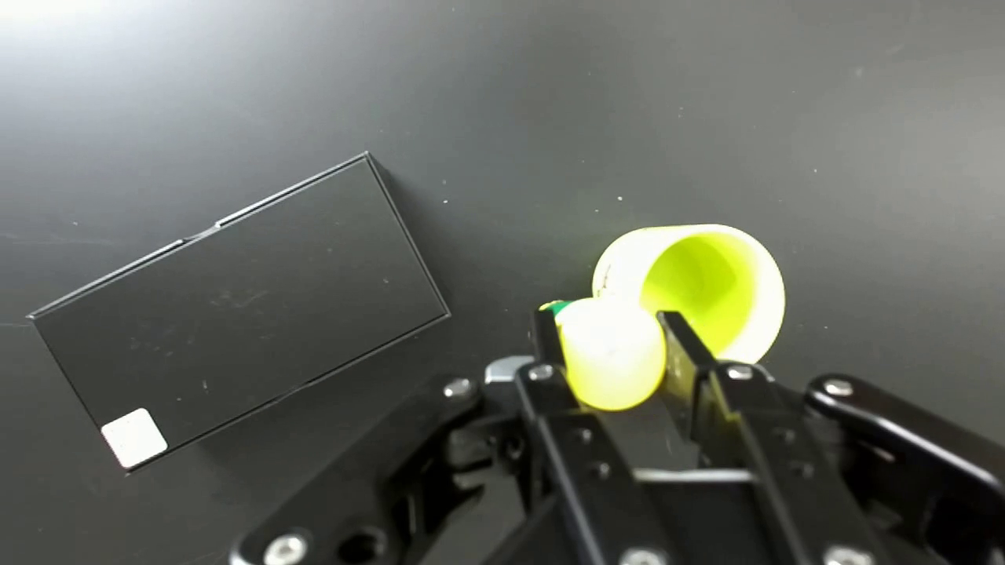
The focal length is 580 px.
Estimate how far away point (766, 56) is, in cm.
40.4
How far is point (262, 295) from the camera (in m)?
0.313
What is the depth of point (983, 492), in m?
0.093
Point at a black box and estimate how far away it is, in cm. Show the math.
Position in the image: (243, 315)
Edges: (76, 394), (408, 232)
Size in pixels = √((408 − 76)² + (394 − 232)²) = 369 px
Physical size ≈ 19.7 cm
Depth = focal length × physical size / size in pixels = 580 × 19.7 / 369 = 31.0 cm
